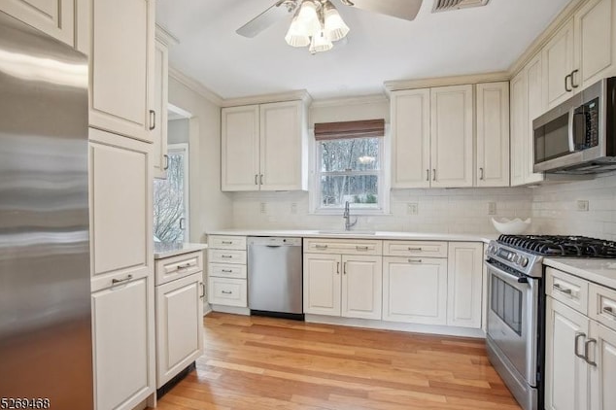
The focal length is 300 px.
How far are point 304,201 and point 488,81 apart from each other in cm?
233

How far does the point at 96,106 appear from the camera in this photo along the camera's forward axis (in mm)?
1408

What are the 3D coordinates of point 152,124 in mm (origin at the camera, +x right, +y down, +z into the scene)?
(-922, -474, 1759)

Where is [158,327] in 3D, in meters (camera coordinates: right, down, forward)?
(-0.90, 0.74, 1.80)

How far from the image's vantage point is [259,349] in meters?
2.53

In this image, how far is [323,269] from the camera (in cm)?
306

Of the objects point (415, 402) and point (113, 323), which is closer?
point (113, 323)

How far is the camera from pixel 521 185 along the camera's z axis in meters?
2.72

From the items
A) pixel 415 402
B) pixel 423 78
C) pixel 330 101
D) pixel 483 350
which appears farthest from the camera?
pixel 330 101

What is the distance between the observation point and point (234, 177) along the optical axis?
3.67 m

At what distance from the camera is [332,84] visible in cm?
320

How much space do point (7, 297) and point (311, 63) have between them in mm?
2595

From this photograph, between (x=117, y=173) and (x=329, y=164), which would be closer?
(x=117, y=173)

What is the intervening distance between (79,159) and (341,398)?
1918 millimetres

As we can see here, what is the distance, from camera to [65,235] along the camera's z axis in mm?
1124

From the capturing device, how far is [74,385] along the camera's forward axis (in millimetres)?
1176

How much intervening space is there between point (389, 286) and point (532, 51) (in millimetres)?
2334

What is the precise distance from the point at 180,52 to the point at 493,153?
10.0 ft

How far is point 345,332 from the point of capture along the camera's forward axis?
2.89m

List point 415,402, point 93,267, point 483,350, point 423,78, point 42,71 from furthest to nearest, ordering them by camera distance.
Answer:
point 423,78 > point 483,350 > point 415,402 > point 93,267 > point 42,71

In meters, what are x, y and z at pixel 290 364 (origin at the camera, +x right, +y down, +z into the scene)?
(-0.13, 1.22, 2.28)

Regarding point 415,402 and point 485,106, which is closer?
point 415,402

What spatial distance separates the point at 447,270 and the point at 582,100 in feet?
5.47
